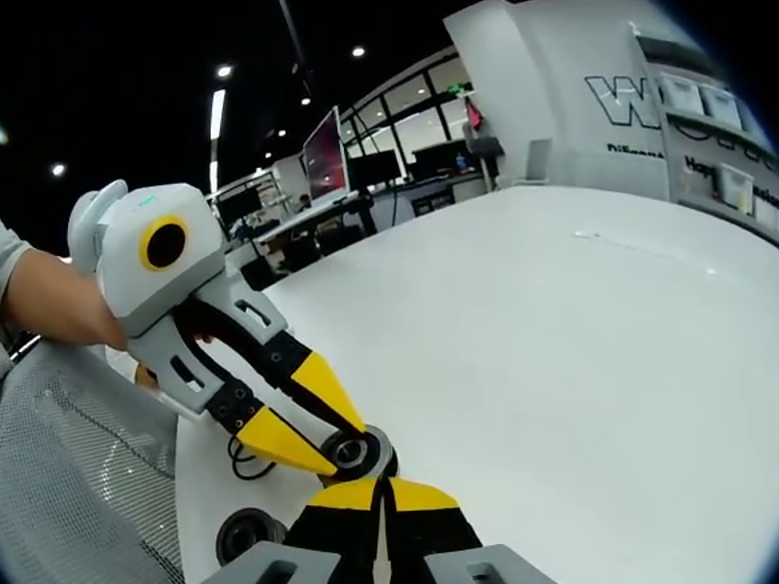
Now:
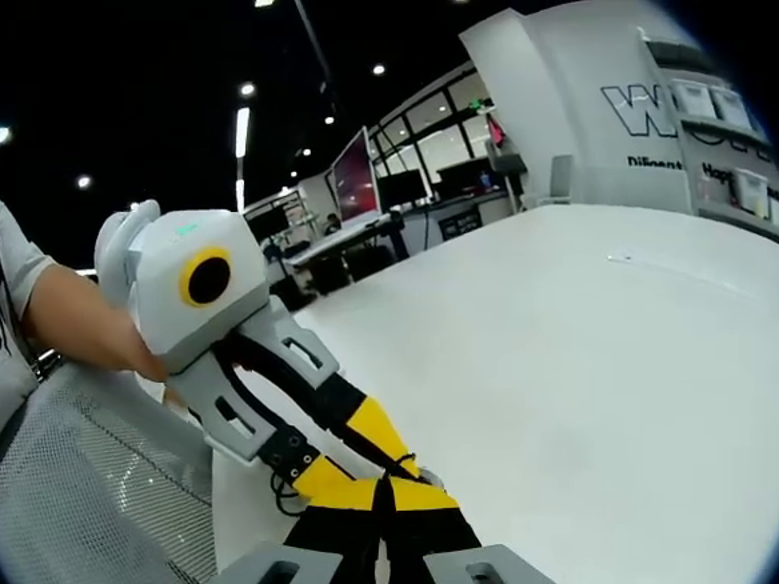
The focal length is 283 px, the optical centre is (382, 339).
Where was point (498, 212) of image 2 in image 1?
[472, 192]
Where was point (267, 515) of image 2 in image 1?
[224, 481]
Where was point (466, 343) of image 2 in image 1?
[425, 309]
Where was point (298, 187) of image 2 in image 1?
[272, 168]
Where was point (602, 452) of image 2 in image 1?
[564, 414]
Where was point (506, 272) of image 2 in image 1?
[471, 245]
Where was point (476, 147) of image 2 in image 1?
[454, 130]
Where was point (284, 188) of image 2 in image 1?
[258, 169]
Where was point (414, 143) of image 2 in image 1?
[391, 124]
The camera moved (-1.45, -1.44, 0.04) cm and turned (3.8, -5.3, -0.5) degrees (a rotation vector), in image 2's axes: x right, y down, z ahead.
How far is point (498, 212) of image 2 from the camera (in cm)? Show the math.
In image 1: (472, 192)
Lens distortion: too large to triangulate
Depth by eye ≈ 207.1 cm
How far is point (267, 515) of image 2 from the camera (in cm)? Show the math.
In image 1: (224, 481)
Lens distortion: too large to triangulate
Depth by eye ≈ 15.7 cm
